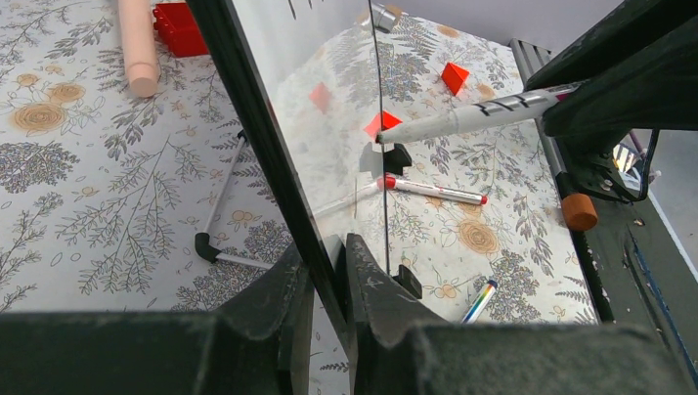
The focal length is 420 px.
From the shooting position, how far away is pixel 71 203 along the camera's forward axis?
0.308 meters

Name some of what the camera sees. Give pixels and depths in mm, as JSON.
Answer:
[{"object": "red-capped marker", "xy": [431, 190], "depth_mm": 425}]

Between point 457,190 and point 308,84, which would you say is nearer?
point 308,84

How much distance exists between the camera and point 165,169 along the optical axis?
356 mm

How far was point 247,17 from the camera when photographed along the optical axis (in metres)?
0.072

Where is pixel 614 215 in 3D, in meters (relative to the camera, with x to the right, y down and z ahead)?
(0.303, 0.020, 0.486)

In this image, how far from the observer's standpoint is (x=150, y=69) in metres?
0.406

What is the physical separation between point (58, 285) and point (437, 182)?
343 mm

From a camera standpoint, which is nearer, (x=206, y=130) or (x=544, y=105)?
(x=544, y=105)

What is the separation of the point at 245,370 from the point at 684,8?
16.4cm

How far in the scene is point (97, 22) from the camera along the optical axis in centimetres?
47.3

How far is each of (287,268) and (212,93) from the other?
15.17 inches

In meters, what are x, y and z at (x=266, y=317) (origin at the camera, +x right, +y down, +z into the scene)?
(-0.015, 0.021, 0.075)

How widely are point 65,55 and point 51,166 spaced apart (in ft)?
0.542

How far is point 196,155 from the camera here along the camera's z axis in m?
0.377

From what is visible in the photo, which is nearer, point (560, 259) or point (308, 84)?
point (308, 84)

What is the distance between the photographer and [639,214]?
19.71 inches

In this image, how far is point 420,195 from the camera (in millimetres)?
425
